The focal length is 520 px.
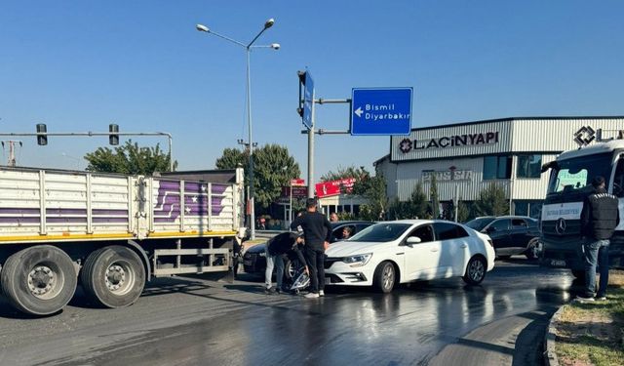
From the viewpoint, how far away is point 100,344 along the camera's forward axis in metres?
6.46

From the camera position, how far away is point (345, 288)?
1127 centimetres

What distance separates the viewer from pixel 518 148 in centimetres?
3669

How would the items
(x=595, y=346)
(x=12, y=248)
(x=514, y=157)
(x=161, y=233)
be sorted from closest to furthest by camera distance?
(x=595, y=346) → (x=12, y=248) → (x=161, y=233) → (x=514, y=157)

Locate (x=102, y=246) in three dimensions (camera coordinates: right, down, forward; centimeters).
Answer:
(-364, 110, 909)

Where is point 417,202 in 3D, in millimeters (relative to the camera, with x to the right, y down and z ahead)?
(7927, 1461, 39125)

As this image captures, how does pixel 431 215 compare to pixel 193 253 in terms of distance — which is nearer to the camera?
pixel 193 253

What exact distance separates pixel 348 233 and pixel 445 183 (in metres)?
29.5

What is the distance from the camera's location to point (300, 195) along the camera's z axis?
118ft

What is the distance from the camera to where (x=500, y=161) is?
37969 mm

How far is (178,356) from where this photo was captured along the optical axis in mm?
5922

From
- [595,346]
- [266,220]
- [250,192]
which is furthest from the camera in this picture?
[266,220]

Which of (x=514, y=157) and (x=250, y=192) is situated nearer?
(x=250, y=192)

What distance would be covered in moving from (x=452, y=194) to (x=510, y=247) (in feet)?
75.8

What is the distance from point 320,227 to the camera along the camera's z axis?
33.1 ft

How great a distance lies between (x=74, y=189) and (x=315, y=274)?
4.54m

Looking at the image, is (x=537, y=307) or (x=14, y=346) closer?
(x=14, y=346)

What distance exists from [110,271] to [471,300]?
6585 millimetres

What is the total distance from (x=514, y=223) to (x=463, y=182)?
2227 centimetres

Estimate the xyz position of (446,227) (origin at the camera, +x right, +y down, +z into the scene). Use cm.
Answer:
(304, 102, 1186)

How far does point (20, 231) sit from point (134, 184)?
6.52 ft

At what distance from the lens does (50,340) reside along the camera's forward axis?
22.0 ft

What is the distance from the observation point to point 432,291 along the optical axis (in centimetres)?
1095
